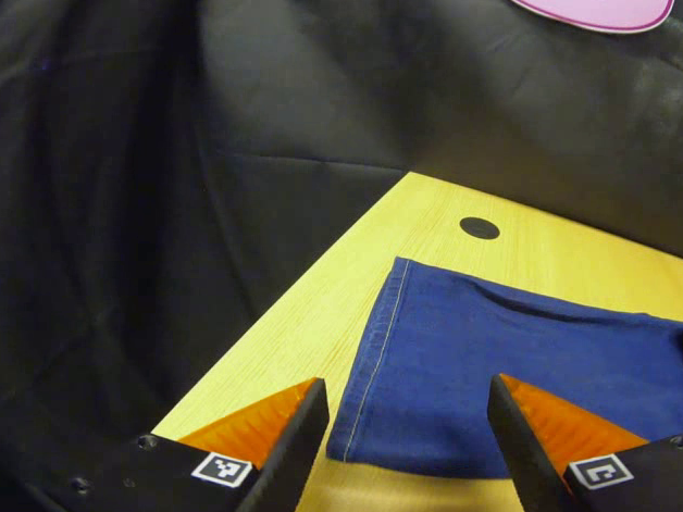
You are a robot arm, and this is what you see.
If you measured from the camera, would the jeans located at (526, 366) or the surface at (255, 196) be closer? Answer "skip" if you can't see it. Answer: the jeans located at (526, 366)
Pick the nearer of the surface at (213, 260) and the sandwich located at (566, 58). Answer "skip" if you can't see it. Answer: skip
